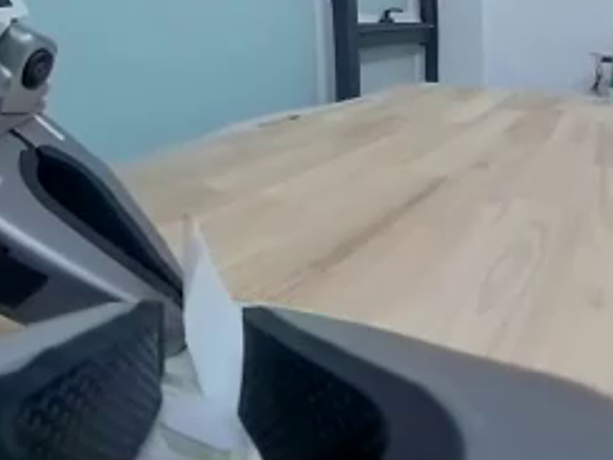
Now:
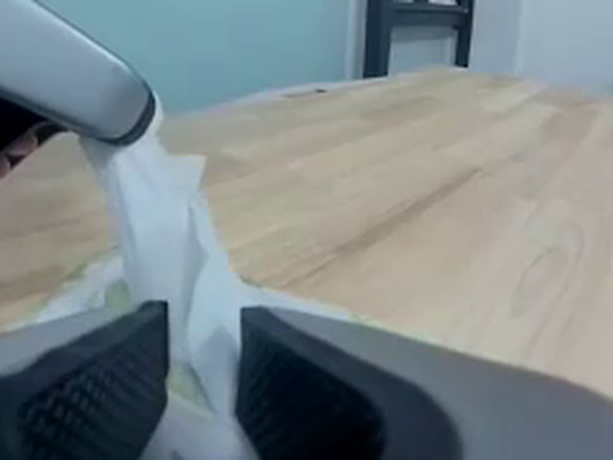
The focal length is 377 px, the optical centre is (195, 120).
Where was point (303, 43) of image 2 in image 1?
[275, 72]
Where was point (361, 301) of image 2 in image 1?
[337, 309]
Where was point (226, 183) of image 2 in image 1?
[208, 212]
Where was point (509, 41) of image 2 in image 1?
[475, 50]
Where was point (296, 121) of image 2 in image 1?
[271, 148]
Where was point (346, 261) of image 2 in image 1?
[322, 275]
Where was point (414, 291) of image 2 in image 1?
[386, 296]
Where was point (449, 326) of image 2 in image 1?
[420, 324]
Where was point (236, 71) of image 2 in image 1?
[212, 104]
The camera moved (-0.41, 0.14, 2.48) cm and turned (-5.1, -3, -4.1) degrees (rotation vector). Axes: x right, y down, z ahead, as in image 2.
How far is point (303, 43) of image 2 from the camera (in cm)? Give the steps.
Match in image 1: (275, 72)
Lens distortion: small
With the camera's turn undone = (275, 72) rotated by (5.1, 3, 4.1) degrees = (302, 43)
Disparity in x = 302 - 303 = -1 px, too small to triangulate
Depth ~ 130.4 cm
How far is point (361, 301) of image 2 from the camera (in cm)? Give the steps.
Match in image 1: (337, 309)
Lens distortion: too large to triangulate
Depth ~ 20.8 cm
